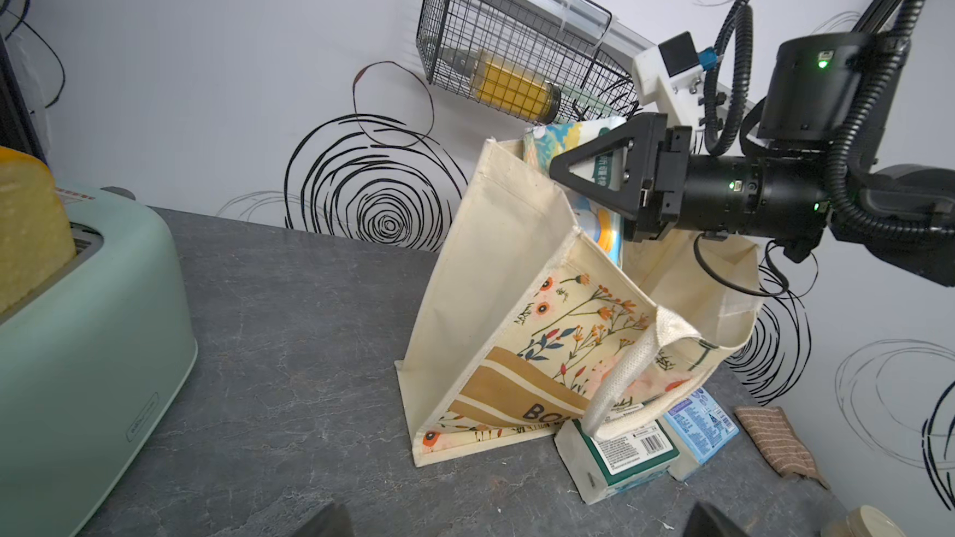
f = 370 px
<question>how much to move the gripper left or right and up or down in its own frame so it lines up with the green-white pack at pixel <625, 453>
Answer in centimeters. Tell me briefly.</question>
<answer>You'd move 12.8 cm to the right and 26.2 cm down.</answer>
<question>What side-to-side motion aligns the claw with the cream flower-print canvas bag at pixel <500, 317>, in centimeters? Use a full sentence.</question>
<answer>The lateral move that lines the hand up with the cream flower-print canvas bag at pixel <500, 317> is 1.7 cm to the left.</answer>
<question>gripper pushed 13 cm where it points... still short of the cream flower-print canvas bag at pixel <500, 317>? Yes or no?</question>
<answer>Yes.</answer>
